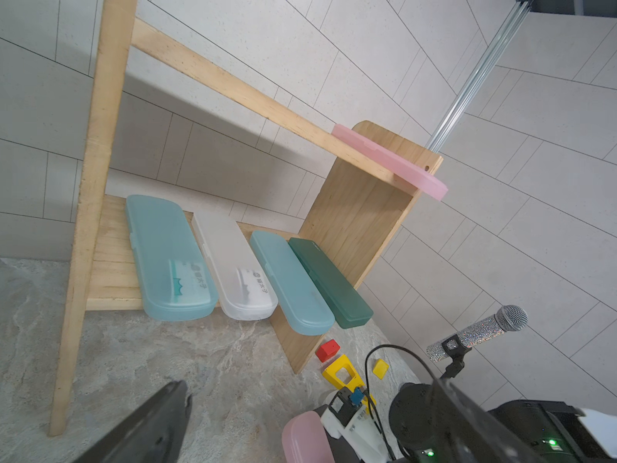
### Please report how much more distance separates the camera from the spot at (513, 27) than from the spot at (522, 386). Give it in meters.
0.093

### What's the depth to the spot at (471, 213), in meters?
0.754

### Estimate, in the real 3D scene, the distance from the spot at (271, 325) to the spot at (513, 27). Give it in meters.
0.969

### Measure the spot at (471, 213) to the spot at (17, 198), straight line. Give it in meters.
1.005

